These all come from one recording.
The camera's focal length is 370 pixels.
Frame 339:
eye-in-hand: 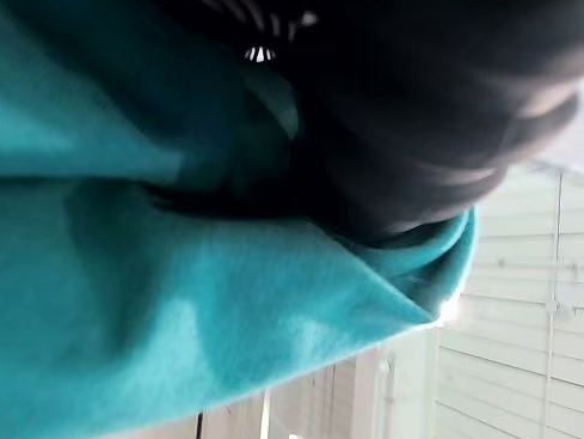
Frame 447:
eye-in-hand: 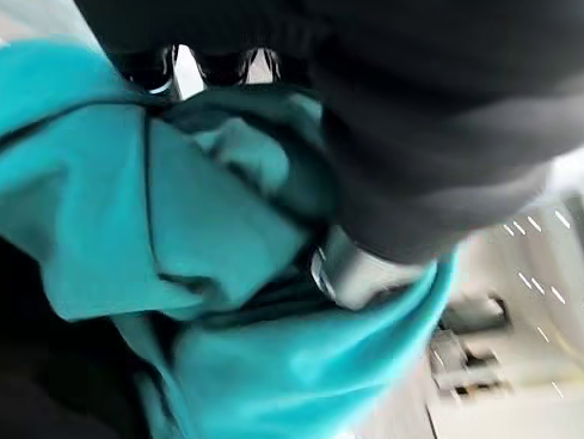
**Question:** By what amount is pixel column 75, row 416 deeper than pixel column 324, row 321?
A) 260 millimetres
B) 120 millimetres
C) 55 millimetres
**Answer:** C

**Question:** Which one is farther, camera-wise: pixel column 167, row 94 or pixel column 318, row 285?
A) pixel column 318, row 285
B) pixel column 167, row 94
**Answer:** B

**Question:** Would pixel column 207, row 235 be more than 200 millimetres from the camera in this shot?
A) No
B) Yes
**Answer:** A

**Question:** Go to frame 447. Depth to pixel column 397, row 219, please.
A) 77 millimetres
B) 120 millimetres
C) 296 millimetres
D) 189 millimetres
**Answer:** A

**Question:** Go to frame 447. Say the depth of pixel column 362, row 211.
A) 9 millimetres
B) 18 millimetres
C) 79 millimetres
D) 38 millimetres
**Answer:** C

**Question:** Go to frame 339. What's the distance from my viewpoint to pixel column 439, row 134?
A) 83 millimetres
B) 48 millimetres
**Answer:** A

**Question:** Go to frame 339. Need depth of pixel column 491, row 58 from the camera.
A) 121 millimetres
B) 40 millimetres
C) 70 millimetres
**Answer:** C

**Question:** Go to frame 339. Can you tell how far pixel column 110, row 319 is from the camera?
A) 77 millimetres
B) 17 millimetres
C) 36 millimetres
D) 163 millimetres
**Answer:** A

